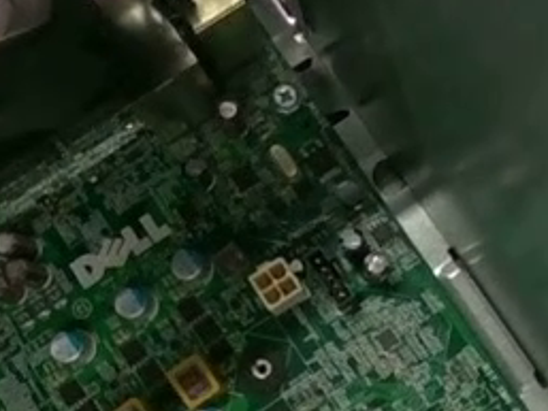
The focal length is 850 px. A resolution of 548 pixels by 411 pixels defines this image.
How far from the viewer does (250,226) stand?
0.222m

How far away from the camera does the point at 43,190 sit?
23.3 cm

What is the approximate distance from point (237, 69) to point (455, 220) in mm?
72

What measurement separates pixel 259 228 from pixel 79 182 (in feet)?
0.159

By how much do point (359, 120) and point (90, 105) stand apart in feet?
0.268

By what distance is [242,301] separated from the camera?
0.218 meters

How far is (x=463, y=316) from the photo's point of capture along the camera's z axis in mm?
209

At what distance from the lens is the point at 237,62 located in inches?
9.01

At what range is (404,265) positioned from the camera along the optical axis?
214 mm

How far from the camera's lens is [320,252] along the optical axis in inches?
8.24

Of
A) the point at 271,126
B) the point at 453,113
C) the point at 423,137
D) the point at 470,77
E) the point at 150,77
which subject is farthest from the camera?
the point at 271,126

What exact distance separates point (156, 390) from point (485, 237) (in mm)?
92

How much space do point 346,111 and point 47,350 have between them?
100mm

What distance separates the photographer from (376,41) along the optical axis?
165 mm

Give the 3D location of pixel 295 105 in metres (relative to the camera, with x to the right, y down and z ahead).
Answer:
(0.006, -0.026, 0.227)

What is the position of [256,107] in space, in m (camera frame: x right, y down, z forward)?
(-0.004, -0.025, 0.229)

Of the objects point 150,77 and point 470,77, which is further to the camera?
point 150,77

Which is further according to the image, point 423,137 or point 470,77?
point 423,137

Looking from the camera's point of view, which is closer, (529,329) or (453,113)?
(453,113)

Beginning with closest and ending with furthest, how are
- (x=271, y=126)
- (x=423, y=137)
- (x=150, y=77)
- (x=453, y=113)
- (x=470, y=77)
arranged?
(x=470, y=77) < (x=453, y=113) < (x=423, y=137) < (x=150, y=77) < (x=271, y=126)

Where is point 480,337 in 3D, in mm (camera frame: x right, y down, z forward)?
(53, 34, 210)

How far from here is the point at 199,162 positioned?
8.60 inches

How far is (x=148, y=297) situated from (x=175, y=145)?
0.040 meters
